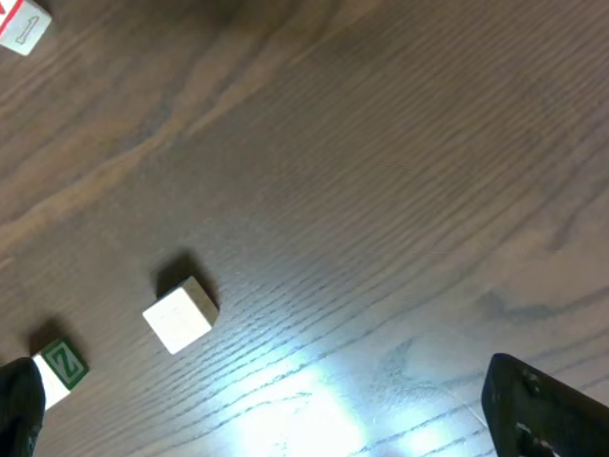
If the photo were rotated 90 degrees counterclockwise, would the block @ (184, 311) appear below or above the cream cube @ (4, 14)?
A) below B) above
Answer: B
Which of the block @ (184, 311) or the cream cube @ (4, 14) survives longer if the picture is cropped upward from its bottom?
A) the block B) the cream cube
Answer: B
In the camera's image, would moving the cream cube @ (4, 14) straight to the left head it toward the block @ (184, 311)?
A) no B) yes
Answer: A
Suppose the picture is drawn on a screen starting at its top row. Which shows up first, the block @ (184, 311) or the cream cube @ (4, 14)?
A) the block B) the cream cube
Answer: B
